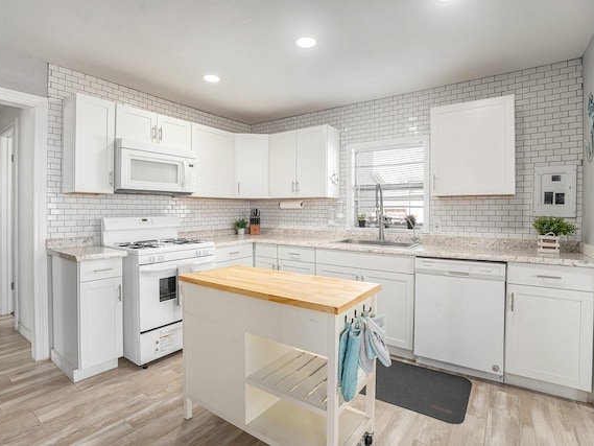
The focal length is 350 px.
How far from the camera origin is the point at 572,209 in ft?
9.61

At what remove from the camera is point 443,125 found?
312cm

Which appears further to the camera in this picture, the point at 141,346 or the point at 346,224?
the point at 346,224

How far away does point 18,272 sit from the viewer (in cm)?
335

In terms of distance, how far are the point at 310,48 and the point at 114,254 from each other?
2.20 m

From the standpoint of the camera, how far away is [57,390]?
2.44m

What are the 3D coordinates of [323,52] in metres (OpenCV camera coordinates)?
(0.20, -1.33, 2.75)

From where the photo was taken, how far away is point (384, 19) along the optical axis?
7.46 ft

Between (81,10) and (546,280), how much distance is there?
11.5ft

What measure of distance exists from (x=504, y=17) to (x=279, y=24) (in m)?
1.43

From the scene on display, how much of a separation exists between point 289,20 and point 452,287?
7.41ft

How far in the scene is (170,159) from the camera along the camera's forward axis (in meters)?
3.35

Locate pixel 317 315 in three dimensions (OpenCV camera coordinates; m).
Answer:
(0.09, 0.40, 1.51)

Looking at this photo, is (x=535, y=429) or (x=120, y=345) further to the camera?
(x=120, y=345)

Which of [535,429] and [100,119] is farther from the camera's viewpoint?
[100,119]

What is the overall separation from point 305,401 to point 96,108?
9.26 ft

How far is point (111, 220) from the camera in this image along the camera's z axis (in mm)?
3237

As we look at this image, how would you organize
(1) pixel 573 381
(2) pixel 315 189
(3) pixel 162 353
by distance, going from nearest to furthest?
(1) pixel 573 381
(3) pixel 162 353
(2) pixel 315 189

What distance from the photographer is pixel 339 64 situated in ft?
9.72

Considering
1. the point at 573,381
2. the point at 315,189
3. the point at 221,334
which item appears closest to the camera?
the point at 221,334

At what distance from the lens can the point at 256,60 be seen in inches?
113

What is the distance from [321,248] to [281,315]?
1.87 meters

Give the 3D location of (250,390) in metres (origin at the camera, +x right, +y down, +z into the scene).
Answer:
(-0.24, 0.85, 1.78)
